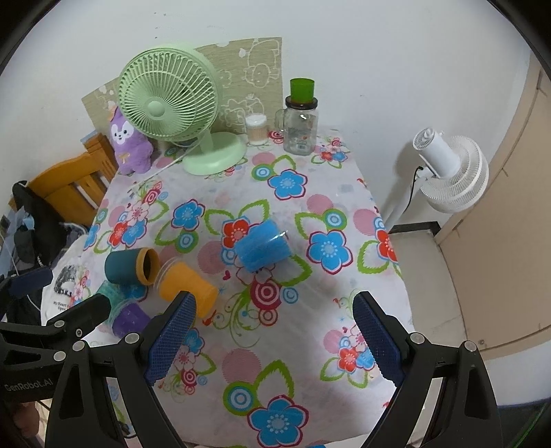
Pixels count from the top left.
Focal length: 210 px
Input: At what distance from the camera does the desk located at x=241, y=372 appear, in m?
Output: 0.260 m
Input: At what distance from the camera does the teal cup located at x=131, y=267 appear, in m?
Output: 0.297 m
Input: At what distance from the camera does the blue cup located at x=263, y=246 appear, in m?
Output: 0.304 m
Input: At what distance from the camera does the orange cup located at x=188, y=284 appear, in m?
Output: 0.276 m
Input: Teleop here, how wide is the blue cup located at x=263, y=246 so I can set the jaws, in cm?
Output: 7.6 cm
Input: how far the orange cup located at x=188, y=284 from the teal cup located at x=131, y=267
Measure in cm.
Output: 12.3 cm
